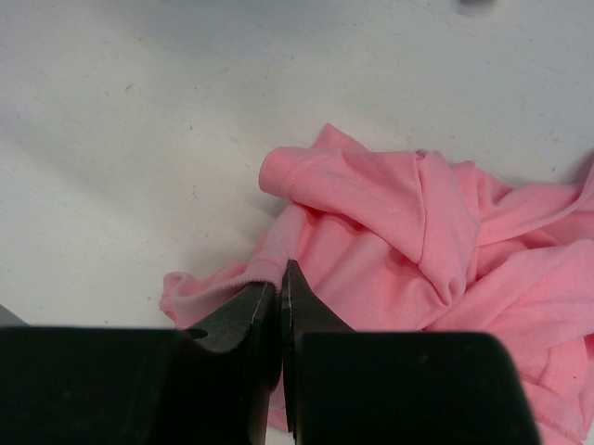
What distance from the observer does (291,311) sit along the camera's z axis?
9.1 cm

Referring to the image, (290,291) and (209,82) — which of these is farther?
(209,82)

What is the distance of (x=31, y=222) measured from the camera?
11.58 inches

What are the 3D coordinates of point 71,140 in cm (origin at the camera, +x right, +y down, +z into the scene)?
(-19.0, -7.4, 30.1)

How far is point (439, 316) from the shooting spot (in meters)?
0.22

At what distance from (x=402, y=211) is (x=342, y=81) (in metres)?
0.14

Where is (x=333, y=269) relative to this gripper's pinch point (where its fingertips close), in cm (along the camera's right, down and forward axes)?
(2.7, 0.8, 6.3)

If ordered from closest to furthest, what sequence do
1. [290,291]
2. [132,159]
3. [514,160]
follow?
[290,291], [514,160], [132,159]

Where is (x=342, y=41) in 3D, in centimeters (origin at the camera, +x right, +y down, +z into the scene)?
(3.7, -15.3, 29.6)

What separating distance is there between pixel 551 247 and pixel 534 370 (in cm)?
7.7

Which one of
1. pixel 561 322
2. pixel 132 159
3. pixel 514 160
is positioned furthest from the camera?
pixel 132 159

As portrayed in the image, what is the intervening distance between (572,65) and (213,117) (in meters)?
0.28

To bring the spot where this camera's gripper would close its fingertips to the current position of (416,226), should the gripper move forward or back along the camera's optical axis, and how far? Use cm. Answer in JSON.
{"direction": "forward", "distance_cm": 5.8}

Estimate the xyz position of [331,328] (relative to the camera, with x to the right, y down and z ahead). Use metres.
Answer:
(0.008, 0.022, 0.080)

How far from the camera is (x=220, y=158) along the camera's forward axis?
0.951 ft

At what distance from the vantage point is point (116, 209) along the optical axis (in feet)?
0.95

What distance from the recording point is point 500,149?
0.901ft

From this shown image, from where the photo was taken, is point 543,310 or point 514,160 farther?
point 514,160

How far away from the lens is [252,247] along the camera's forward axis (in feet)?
0.91

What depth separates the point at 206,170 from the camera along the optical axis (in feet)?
0.95

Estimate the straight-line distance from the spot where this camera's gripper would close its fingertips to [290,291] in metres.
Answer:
0.04

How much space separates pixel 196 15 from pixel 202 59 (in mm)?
43

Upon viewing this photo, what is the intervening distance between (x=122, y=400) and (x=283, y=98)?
0.945 ft

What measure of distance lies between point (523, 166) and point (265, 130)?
20.0cm

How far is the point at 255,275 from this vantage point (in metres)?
0.12

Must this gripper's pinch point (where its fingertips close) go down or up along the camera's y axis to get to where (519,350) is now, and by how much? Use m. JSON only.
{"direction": "down", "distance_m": 0.056}

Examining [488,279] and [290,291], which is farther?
[488,279]
